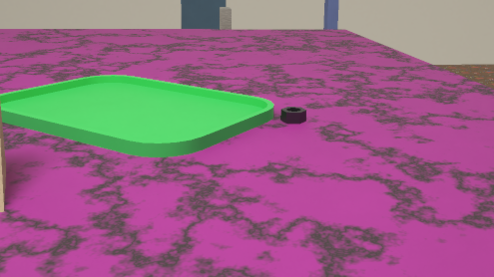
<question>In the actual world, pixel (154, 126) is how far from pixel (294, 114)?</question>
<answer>12 centimeters</answer>
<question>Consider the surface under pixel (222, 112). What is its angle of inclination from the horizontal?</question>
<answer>0°</answer>
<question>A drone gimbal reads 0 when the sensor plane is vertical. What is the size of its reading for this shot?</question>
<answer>18°</answer>
